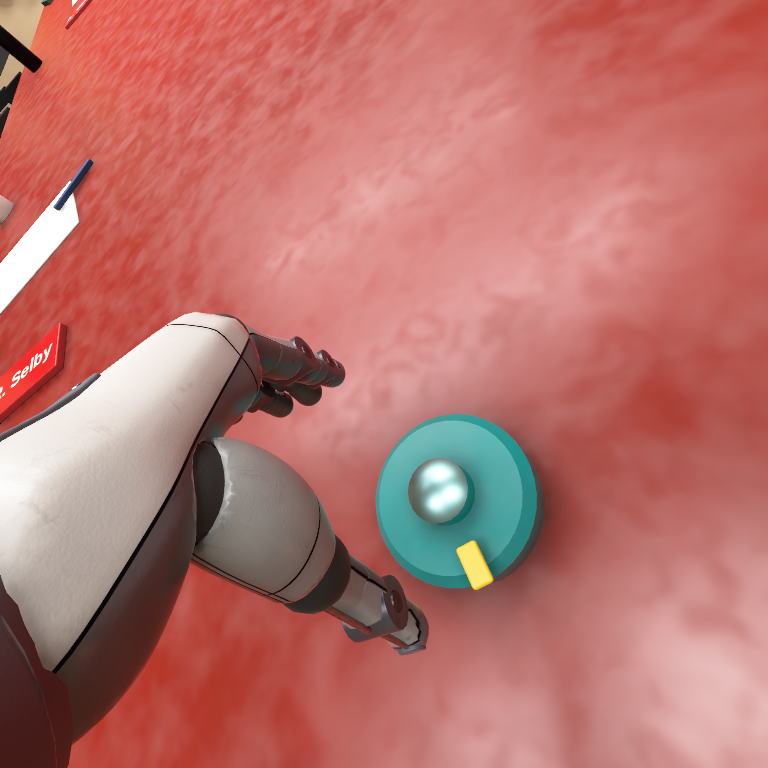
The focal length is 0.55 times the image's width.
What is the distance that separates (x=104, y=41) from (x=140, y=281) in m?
1.29

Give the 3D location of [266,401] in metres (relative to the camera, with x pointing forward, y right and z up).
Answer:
(0.215, -0.058, -0.009)

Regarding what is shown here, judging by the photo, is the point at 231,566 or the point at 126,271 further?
the point at 126,271

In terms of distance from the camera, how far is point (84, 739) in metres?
0.35

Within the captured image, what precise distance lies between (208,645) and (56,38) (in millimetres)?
2633

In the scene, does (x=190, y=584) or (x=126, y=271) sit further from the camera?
(x=126, y=271)

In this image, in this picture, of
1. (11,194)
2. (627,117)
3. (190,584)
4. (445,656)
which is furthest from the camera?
(11,194)

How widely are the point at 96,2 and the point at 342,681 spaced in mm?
2471

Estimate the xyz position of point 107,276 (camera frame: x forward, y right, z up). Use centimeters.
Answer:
(67.7, -43.0, 16.7)

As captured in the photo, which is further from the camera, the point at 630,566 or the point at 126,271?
the point at 126,271

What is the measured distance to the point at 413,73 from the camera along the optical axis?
47.1cm

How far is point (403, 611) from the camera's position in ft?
0.47

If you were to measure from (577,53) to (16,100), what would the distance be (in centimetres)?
238.2

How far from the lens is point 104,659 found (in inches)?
2.51

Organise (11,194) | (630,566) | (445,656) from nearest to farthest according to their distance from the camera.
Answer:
(630,566) → (445,656) → (11,194)

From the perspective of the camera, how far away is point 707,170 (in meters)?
0.27

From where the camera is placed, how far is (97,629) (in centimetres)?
6.2

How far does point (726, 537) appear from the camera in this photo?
0.676 feet

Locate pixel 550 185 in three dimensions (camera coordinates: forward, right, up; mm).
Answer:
(329, 126, 150)

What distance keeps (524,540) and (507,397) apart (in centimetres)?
9.3

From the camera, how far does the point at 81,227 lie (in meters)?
0.82

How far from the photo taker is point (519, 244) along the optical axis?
0.32 metres

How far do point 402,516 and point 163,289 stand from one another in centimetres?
47.8
